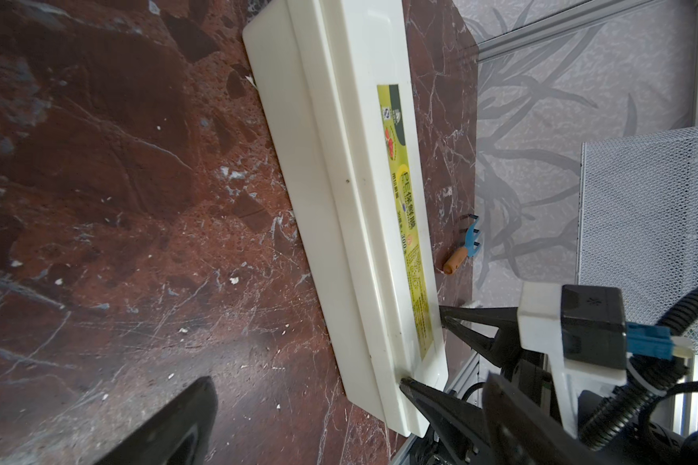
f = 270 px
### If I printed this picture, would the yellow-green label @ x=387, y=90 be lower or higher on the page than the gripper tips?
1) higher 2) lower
1

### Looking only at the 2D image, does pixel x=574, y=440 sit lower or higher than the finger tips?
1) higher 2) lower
2

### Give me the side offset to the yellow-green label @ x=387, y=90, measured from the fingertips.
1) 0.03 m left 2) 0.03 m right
2

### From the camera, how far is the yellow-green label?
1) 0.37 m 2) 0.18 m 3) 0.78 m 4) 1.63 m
2

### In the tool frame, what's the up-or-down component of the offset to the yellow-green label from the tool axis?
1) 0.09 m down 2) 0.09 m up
2

